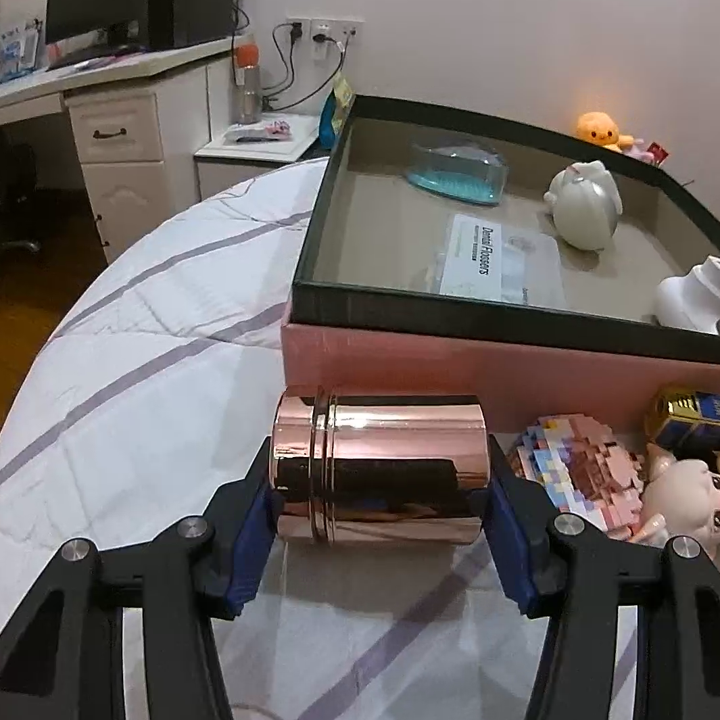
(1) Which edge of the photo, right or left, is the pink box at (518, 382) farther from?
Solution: left
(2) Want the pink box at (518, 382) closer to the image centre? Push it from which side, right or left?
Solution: right
